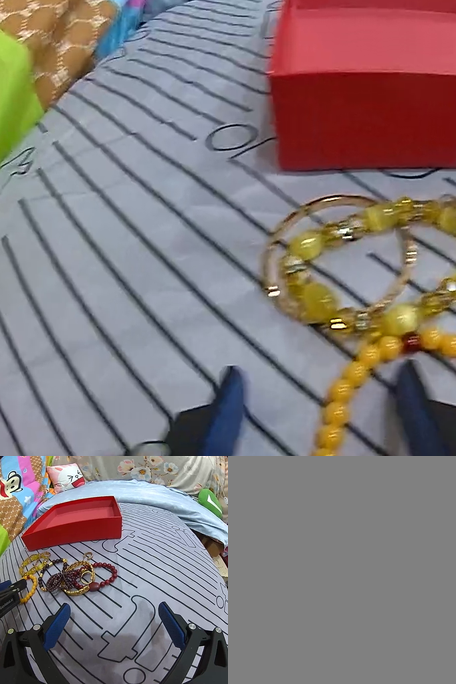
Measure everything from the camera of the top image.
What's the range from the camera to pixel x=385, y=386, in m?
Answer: 0.114
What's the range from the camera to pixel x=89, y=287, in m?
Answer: 0.167
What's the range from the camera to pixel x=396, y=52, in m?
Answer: 0.251
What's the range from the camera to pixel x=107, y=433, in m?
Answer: 0.124
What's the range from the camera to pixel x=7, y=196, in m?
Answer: 0.228
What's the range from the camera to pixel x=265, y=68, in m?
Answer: 0.267
